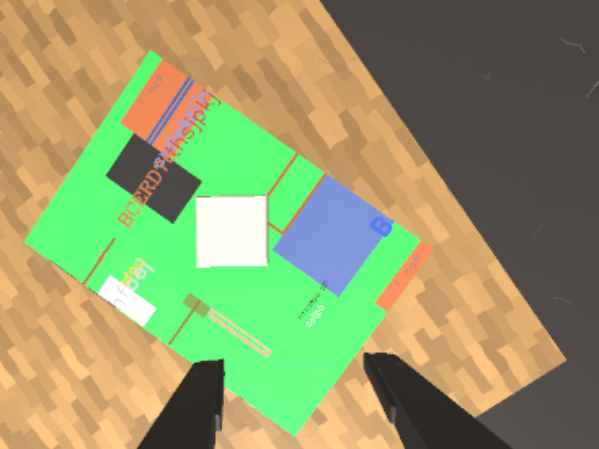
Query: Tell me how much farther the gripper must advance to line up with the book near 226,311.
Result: 19.4 centimetres.
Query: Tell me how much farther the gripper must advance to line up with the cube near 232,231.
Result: 16.6 centimetres.
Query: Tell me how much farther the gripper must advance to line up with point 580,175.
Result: 21.9 centimetres.
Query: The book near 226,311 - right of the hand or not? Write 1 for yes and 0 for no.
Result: 0
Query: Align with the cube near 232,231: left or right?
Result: Left, I think.
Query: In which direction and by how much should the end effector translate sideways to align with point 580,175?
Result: Around 20.9 centimetres to the right.
